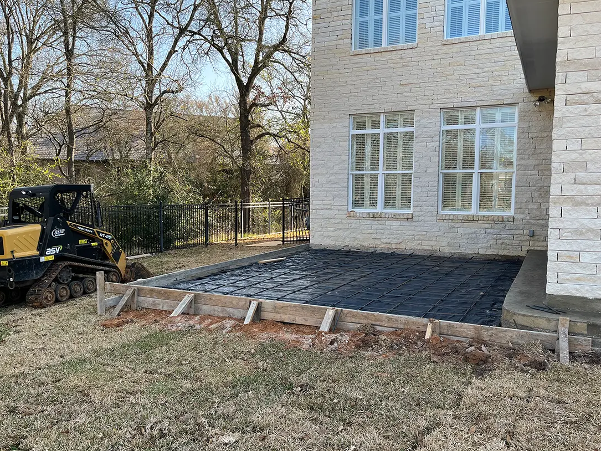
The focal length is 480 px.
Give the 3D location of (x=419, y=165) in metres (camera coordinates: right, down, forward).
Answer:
(2.74, -1.38, 11.10)

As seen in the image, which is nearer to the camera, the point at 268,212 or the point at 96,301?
the point at 96,301

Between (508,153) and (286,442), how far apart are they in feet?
29.4

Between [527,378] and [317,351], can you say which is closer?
[527,378]

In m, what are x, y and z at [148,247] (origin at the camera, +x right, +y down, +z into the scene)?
(-4.46, 0.66, 14.12)

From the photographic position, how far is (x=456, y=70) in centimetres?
1071

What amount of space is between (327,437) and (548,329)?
8.74 feet

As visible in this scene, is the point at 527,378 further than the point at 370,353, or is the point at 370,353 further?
the point at 370,353

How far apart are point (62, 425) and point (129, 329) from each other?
95.1 inches

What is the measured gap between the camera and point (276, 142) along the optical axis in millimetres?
21913

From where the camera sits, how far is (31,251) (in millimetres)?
7229

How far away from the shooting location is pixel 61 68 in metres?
15.7

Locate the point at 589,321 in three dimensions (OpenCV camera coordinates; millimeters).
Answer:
(2707, 895, 4523)

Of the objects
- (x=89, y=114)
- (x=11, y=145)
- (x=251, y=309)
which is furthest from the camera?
(x=89, y=114)

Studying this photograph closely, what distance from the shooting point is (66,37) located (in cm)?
1589

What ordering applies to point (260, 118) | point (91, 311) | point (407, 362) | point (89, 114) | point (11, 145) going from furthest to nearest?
point (260, 118) → point (89, 114) → point (11, 145) → point (91, 311) → point (407, 362)

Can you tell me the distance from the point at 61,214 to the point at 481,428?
691cm

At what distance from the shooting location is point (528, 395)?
12.2 ft

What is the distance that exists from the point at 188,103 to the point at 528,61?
1587cm

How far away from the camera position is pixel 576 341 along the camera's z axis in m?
4.45

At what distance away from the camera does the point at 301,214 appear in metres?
19.2

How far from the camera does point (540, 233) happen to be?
10.1 m

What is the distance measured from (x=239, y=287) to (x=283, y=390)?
362cm
